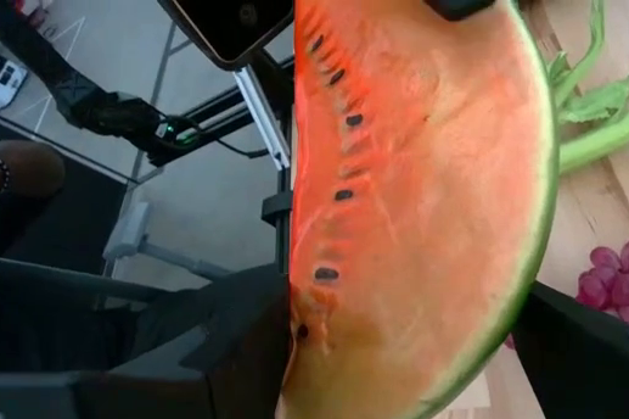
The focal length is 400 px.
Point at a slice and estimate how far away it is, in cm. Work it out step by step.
Position in the image: (428, 157)
Edge pixels: (294, 215), (550, 223)
Size in pixels = sqrt((550 - 294)^2 + (223 - 215)^2) = 256 px
True size: about 5.7 cm
Distance from the camera = focal length * true size / size in pixels = 400 * 5.7 / 256 = 8.9 cm
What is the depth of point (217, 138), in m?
0.616
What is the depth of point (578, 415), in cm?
7.6
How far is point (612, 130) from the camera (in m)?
0.306
